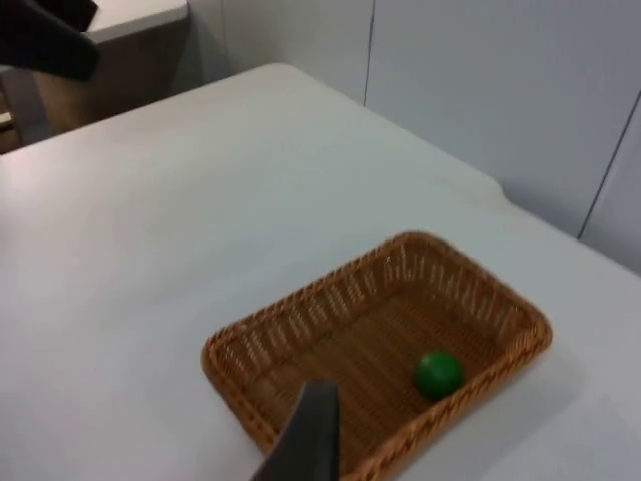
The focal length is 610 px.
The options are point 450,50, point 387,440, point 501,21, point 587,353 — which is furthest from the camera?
point 450,50

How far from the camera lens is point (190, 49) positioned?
4.409 ft

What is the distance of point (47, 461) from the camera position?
521 mm

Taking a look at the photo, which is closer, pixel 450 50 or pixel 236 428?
pixel 236 428

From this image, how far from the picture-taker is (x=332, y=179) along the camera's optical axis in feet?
2.769

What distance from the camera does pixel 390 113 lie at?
0.975m

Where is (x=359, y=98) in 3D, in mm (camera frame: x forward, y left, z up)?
(1013, -66, 265)

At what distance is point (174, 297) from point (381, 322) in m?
0.225

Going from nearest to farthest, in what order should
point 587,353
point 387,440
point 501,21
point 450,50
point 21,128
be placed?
point 387,440 < point 587,353 < point 501,21 < point 450,50 < point 21,128

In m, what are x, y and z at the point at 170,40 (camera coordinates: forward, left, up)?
(1.332, 0.322, 0.472)

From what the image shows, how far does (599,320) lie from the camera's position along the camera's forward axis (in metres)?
0.669

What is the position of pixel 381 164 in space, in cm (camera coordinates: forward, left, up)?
(87.7, -8.9, 13.4)

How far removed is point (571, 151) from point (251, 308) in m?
0.442

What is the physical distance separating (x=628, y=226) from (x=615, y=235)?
0.022 metres

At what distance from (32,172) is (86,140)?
0.097 m

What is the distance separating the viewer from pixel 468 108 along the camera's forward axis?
85.3 centimetres

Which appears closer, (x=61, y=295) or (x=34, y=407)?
(x=34, y=407)

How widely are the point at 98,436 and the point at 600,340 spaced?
0.506 meters

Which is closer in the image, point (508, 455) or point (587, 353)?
point (508, 455)

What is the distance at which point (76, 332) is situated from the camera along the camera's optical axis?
625mm

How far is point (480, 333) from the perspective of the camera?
634 mm

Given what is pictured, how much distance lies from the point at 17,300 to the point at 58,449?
0.649ft

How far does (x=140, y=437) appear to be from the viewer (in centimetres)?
54.1
